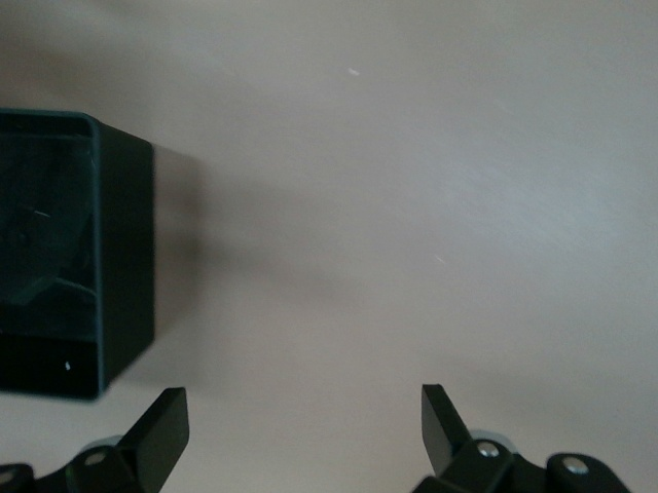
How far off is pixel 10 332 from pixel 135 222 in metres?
0.214

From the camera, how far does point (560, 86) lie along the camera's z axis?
35.5 centimetres

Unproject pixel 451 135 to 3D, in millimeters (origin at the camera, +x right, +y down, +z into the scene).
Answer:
(112, -106, 370)

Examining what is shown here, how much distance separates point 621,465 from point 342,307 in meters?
0.325

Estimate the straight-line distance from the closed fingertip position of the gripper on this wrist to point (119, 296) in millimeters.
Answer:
245

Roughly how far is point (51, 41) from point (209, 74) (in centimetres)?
16.4

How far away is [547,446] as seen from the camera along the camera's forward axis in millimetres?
405

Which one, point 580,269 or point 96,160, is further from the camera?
point 580,269

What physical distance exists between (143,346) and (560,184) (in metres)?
0.428

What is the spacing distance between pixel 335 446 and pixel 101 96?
437mm

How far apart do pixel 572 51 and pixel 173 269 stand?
1.420ft

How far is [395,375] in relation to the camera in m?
0.410

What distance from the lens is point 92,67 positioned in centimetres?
39.1

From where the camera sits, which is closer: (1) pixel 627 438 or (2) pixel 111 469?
(2) pixel 111 469

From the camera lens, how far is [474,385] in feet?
1.323

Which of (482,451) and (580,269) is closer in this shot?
(482,451)

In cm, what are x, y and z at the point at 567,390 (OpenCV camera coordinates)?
(23.6, 14.3, 39.5)

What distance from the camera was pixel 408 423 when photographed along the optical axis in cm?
41.6

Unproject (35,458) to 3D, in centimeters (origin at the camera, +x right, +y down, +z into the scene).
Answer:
(-34.7, 24.7, 46.3)

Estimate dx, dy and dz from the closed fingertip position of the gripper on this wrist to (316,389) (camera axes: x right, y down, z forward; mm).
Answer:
(-6, 91, 257)

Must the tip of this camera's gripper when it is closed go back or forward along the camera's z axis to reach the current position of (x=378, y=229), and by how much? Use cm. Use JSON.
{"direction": "forward", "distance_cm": 22.6}

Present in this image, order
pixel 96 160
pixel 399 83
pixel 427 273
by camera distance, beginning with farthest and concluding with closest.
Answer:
pixel 427 273 > pixel 399 83 > pixel 96 160

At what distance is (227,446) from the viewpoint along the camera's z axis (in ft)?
1.444

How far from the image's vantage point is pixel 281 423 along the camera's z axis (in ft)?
1.412

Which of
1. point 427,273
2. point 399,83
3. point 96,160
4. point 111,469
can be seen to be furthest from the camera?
point 427,273

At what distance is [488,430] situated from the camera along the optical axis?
1.339ft

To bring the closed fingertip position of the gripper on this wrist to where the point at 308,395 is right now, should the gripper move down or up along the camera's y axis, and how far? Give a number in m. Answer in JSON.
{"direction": "down", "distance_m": 0.098}
